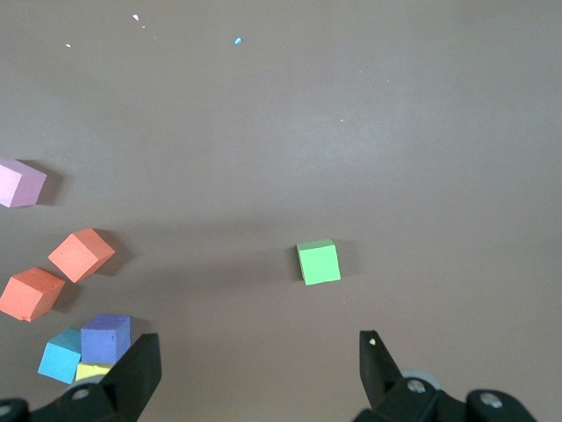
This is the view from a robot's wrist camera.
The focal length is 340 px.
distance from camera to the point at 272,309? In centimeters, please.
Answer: 62.7 cm
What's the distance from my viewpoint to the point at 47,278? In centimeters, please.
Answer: 60.7 cm
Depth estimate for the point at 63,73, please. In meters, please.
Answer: 0.578 m
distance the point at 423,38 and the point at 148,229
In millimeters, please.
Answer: 583 mm
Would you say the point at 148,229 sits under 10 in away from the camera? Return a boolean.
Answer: false
